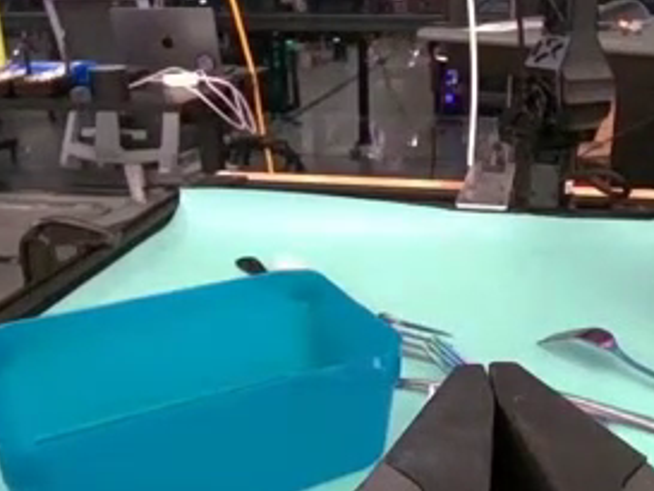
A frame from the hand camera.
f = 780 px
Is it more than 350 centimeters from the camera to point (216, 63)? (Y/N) N
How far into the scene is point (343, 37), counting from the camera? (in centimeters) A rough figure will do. 366 centimeters
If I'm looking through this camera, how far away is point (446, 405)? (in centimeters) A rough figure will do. 9 centimeters
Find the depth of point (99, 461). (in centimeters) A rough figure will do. 32 centimeters
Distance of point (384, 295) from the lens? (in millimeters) 598 millimeters
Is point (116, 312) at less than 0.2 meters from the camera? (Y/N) N
